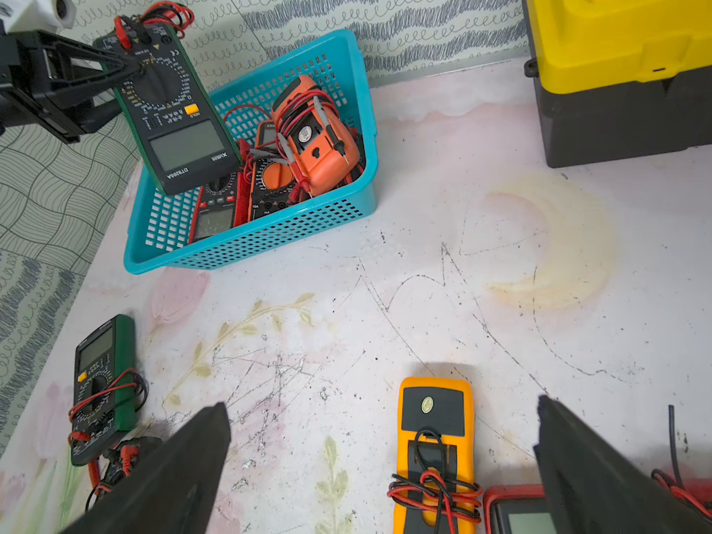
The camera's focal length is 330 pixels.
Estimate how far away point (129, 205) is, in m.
0.650
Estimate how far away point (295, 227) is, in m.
0.415
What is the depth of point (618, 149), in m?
0.342
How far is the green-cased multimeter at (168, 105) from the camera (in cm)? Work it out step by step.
Real size: about 16.2 cm
Edges: (136, 37), (205, 183)
Apparent size = sqrt((205 - 136)^2 + (183 - 37)^2) = 161 px
Distance = focal length * real size / apparent size = 330 * 16.2 / 161 = 33.2 cm
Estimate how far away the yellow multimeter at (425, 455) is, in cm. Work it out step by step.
Real size: about 6.4 cm
Edges: (397, 455), (472, 455)
Apparent size = 472 - 397 = 75 px
Distance = focal length * real size / apparent size = 330 * 6.4 / 75 = 28.2 cm
